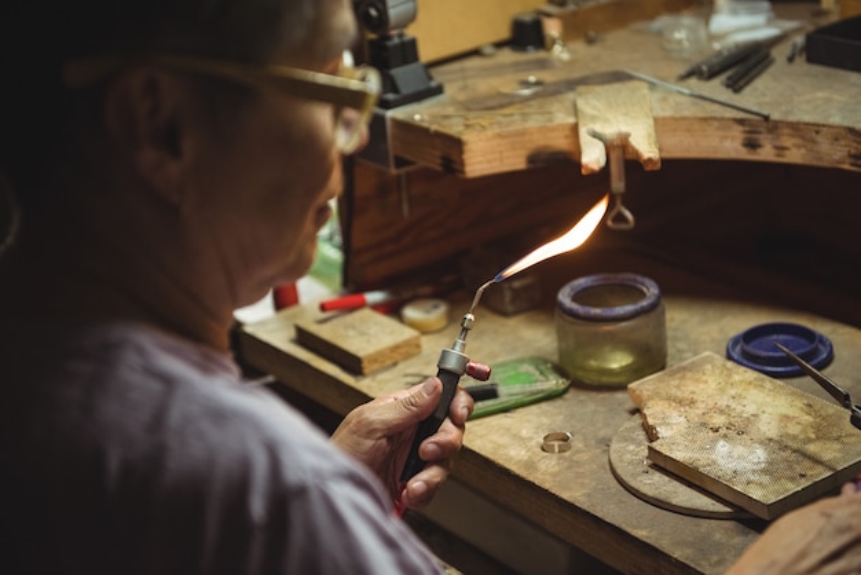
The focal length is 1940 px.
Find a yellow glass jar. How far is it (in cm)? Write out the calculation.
Location: (611, 329)
Edge pixels: (608, 385), (614, 274)
Size in the image = sqrt((614 - 608)^2 + (385 - 274)^2) = 111 px
Real size: about 9.0 cm
Depth = focal length * real size / size in the image = 1940 * 9.0 / 111 = 157.3 cm
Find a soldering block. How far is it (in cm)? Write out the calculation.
Location: (359, 340)
Edge pixels: (296, 334), (420, 344)
Size in the image = sqrt((420 - 296)^2 + (344 - 334)^2) = 124 px
Real size: about 10.5 cm
Depth = focal length * real size / size in the image = 1940 * 10.5 / 124 = 164.3 cm
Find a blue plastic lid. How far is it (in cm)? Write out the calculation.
Location: (775, 358)
Edge pixels: (726, 348), (832, 348)
Size in the image = 832 - 726 = 106 px
Real size: about 8.6 cm
Depth = focal length * real size / size in the image = 1940 * 8.6 / 106 = 157.4 cm
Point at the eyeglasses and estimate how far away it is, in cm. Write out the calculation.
Location: (273, 76)
Edge pixels: (69, 62), (377, 98)
Size in the image = sqrt((377 - 69)^2 + (98 - 62)^2) = 310 px
Real size: about 17.0 cm
Depth = focal length * real size / size in the image = 1940 * 17.0 / 310 = 106.4 cm
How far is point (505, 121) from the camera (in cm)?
162.3
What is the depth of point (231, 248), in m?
1.096
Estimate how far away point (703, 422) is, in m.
1.438
